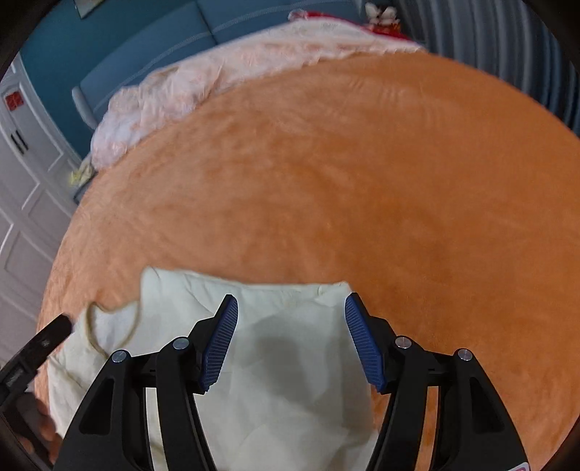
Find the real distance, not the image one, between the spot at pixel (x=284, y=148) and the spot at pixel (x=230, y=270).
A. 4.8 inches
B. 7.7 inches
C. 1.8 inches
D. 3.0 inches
B.

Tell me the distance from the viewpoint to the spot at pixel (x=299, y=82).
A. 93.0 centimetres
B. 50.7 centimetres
B.

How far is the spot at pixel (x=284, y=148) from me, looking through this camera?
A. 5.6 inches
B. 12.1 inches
B.

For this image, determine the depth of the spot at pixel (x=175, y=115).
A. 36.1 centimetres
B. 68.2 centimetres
B.

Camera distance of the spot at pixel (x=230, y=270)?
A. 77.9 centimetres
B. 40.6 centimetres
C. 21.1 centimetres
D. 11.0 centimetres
C.

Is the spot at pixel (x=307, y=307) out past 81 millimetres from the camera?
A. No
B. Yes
B.

